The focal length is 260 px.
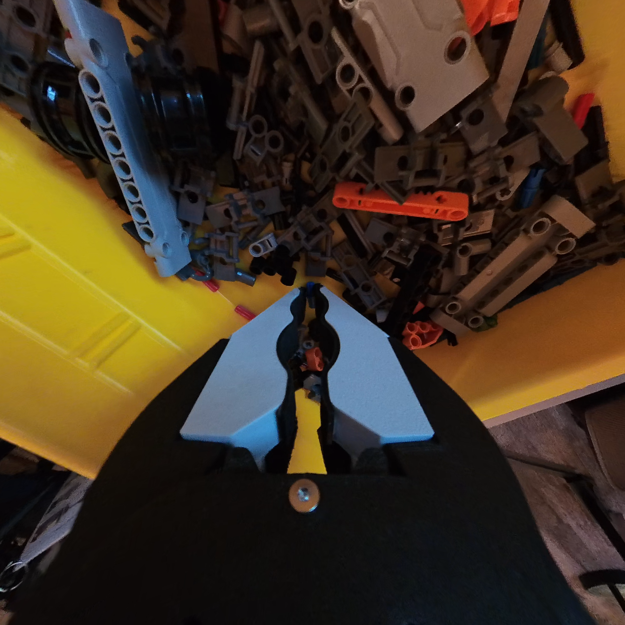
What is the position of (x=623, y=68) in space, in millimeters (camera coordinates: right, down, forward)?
(101, -79, 85)

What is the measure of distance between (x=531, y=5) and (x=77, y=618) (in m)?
0.17

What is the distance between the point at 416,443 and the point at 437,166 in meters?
0.10

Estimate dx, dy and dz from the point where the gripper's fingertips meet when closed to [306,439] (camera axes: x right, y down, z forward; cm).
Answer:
(-0.3, 9.1, 0.5)

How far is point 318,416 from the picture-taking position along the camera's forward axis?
0.17 m

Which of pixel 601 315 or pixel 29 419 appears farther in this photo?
pixel 601 315

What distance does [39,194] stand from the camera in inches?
4.24

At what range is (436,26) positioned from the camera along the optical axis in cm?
7.4

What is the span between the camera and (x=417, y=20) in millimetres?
75

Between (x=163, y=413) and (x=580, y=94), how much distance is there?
0.593 feet

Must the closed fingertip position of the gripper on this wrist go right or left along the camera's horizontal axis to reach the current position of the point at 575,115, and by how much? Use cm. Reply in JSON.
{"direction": "right", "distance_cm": 10.1}

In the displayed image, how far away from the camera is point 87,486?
0.77 metres

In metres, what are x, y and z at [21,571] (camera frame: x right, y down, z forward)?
(-0.720, 0.641, 0.650)

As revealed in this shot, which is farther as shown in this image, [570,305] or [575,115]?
[570,305]

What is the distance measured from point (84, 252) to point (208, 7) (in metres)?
0.10

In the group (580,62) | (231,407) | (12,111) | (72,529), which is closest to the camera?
(72,529)

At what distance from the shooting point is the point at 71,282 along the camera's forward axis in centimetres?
10.3

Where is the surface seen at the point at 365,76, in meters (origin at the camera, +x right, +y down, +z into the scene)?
(0.017, -0.075, 0.083)

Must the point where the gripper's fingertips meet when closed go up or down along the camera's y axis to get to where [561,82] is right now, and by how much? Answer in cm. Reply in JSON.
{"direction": "up", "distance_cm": 5.8}

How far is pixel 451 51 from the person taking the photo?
0.08 metres

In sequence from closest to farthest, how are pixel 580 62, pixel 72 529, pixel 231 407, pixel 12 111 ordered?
1. pixel 72 529
2. pixel 231 407
3. pixel 580 62
4. pixel 12 111

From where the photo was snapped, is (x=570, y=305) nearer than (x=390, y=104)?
No

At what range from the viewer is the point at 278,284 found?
15.5 cm

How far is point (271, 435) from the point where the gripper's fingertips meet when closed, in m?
0.10

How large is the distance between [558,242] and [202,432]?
0.510 feet

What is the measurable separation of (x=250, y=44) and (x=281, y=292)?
0.10 metres

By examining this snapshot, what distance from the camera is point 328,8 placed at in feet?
0.26
